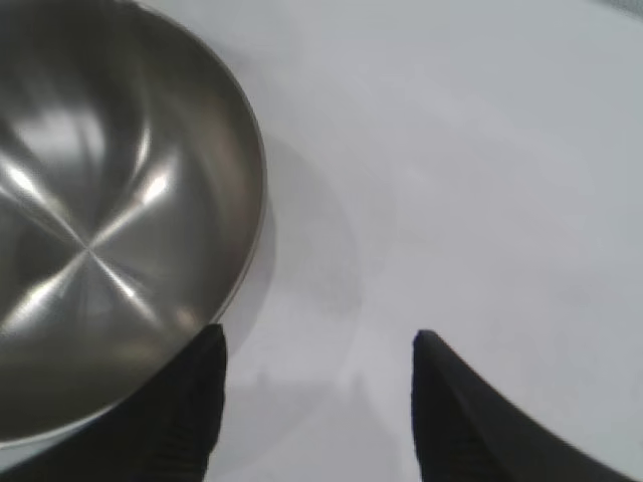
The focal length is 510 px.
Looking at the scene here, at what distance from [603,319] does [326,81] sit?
229 mm

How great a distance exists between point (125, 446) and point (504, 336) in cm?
26.2

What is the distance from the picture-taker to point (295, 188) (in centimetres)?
32.5

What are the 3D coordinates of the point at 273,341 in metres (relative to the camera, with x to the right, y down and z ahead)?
(-0.029, 0.063, 0.290)

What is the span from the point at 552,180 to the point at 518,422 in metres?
0.284

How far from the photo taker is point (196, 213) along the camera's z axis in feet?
0.969

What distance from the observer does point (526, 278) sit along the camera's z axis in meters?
0.310

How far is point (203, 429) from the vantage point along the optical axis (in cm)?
10.0

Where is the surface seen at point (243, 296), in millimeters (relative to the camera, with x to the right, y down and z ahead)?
(-47, 39, 299)

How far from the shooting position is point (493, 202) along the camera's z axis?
328 millimetres

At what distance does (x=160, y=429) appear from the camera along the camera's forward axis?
0.077m

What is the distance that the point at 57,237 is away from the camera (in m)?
0.300

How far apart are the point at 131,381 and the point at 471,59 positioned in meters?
0.300

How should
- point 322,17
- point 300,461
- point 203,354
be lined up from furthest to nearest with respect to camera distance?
point 322,17
point 300,461
point 203,354

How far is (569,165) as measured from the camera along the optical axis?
0.340 meters

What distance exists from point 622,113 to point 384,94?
16.3 cm

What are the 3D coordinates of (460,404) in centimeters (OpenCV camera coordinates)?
(2.3, 3.0, 8.9)

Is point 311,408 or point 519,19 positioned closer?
point 311,408

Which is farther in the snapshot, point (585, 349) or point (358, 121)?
point (358, 121)

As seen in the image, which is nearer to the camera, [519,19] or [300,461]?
[300,461]

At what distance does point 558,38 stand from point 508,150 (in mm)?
105

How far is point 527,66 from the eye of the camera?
36.6cm

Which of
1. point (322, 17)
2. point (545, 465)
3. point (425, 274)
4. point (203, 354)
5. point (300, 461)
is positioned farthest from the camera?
point (322, 17)
